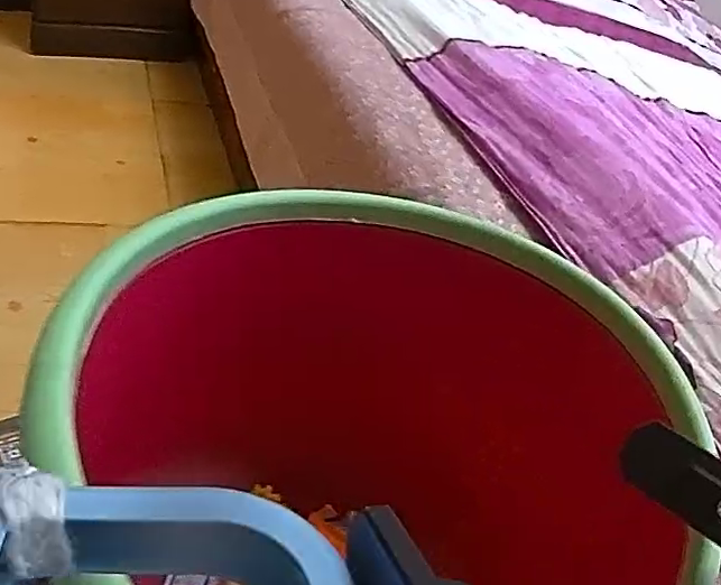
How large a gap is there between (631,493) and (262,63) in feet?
3.20

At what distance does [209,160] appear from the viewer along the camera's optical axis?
4.607 feet

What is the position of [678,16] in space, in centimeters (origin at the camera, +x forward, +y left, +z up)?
(186.3, -104.5, 83.1)

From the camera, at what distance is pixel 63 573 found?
0.09 m

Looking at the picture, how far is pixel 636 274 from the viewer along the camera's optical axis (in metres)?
0.53

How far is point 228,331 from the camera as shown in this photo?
0.30m

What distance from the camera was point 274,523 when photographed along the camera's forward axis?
0.345 ft

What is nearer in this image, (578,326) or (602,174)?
(578,326)

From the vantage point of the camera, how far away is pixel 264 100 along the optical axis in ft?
3.53

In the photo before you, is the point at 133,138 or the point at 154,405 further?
the point at 133,138

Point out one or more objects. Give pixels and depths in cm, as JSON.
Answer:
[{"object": "bed", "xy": [665, 131], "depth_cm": 87.1}, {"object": "bin", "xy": [48, 367], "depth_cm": 18.0}]

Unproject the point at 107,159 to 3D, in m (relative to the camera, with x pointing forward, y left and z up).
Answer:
(1.298, 0.497, 0.273)

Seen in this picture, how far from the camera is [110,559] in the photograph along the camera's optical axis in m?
0.10

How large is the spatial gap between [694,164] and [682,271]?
0.38m

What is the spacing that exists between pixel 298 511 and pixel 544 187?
37.7 cm

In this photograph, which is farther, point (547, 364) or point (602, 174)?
point (602, 174)

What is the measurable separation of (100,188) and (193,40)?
66.0 centimetres

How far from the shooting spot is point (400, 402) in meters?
0.36
